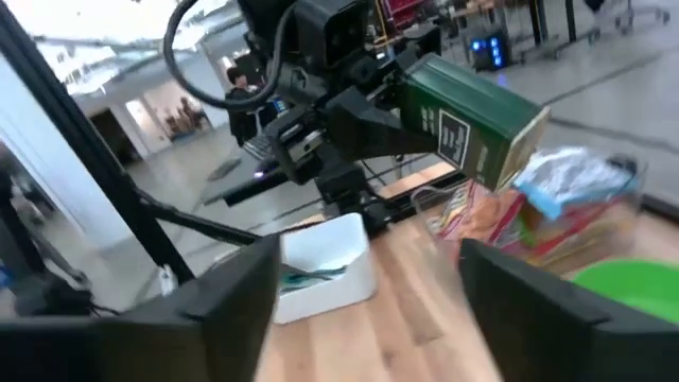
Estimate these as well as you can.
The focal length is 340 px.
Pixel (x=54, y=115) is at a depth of 52 cm.
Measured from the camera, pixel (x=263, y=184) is 110 cm away.
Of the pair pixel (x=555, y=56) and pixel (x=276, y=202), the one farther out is pixel (x=555, y=56).
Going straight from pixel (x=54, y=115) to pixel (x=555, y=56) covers 502 cm.
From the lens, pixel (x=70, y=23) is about 363 cm away.
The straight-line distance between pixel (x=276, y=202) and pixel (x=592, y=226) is 296 cm.
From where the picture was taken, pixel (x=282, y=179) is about 111 cm away.
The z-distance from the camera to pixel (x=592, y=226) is 41 cm.
